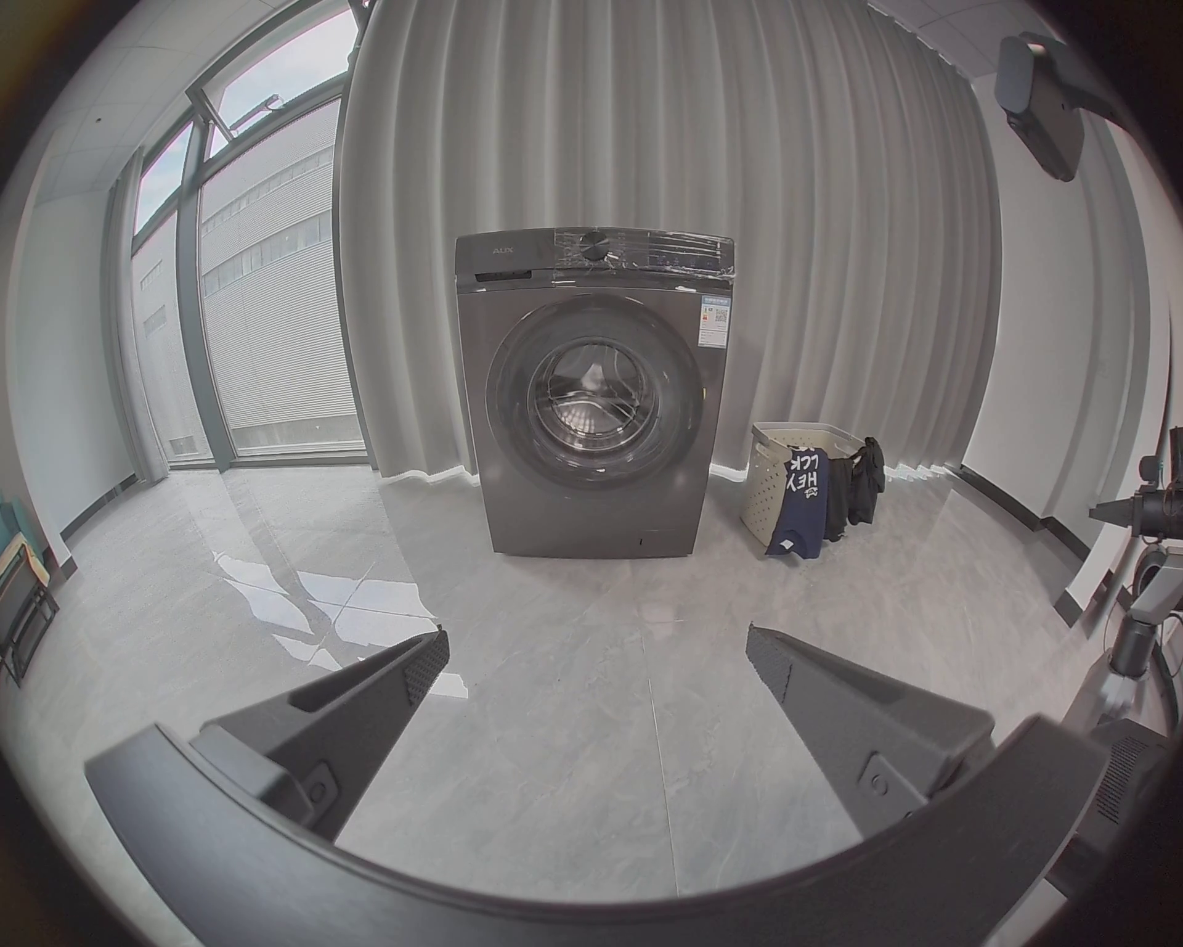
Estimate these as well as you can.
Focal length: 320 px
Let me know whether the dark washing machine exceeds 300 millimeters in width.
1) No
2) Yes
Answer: 2
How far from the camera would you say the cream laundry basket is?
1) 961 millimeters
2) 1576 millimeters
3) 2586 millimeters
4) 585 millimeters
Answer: 1
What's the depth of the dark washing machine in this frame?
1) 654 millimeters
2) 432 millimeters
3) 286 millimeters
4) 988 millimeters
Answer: 1
